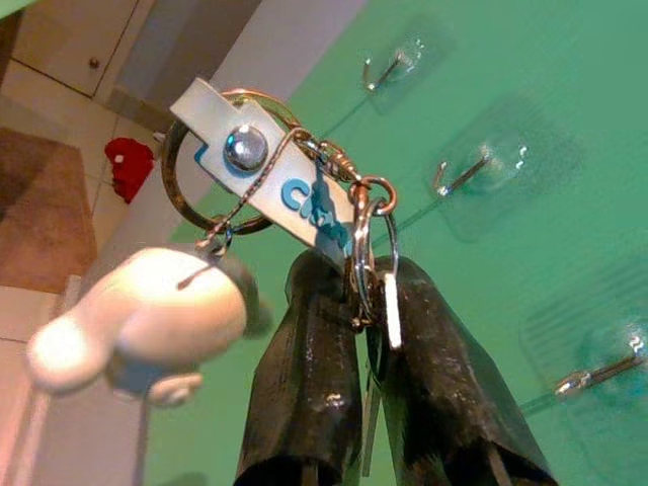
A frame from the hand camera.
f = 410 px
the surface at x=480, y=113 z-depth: 18.5 cm
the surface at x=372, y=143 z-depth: 23.5 cm
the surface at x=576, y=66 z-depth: 15.9 cm
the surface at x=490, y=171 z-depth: 17.0 cm
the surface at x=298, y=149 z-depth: 8.1 cm
